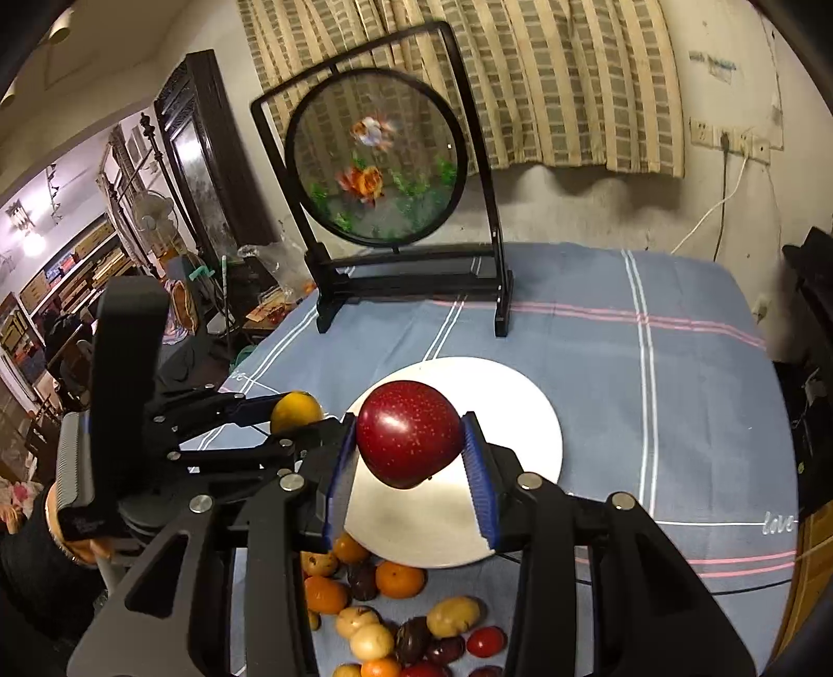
Width-wise, the dark red fruit @ column 409, row 431 comes in at 3.6 cm.
The dark red fruit @ column 409, row 431 is at a depth of 9.9 cm.
Of the two, the white plate and the black frame stand @ column 337, row 287, the one nearest the camera is the white plate.
